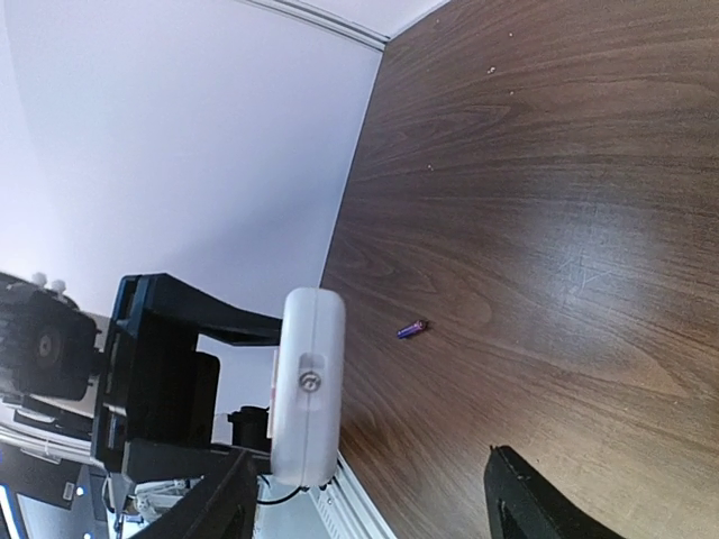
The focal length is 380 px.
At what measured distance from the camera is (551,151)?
0.932 ft

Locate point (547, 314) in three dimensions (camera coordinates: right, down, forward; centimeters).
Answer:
(13.7, 3.6, 26.2)

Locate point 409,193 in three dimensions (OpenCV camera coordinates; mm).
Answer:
(58, -95, 486)

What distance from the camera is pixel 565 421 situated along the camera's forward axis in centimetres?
22.5

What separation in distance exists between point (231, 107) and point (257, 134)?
0.07m

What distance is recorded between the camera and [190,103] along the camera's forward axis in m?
0.61

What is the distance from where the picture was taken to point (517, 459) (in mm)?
79

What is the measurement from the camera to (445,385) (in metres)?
0.35

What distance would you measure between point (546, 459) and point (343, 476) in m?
0.34

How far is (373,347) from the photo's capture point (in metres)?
0.49

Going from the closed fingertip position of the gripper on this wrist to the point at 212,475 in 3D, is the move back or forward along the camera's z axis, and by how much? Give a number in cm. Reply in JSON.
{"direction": "back", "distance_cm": 1.8}

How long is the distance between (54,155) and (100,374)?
639mm

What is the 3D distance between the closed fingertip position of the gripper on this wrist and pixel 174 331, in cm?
12.5

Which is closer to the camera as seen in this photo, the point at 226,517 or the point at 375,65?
the point at 226,517

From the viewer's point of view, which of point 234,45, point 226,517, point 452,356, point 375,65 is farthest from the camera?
point 375,65

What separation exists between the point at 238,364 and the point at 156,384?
24.59 inches

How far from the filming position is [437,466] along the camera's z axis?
327 mm

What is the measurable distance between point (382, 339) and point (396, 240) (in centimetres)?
12.8

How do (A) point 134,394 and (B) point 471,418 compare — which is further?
(B) point 471,418

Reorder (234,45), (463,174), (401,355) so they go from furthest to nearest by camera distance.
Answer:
(234,45) → (401,355) → (463,174)

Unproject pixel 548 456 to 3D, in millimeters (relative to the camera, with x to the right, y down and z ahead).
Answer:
(132, 136, 228)

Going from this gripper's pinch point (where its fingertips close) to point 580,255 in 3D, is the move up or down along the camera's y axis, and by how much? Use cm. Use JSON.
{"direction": "up", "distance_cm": 6.3}

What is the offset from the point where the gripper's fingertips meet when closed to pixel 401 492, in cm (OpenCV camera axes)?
(3.8, 19.1, 27.3)

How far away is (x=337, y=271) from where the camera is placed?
2.131 feet

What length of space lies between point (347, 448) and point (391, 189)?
371 millimetres

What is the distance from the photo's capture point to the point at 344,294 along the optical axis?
1.982 ft

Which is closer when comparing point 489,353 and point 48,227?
point 489,353
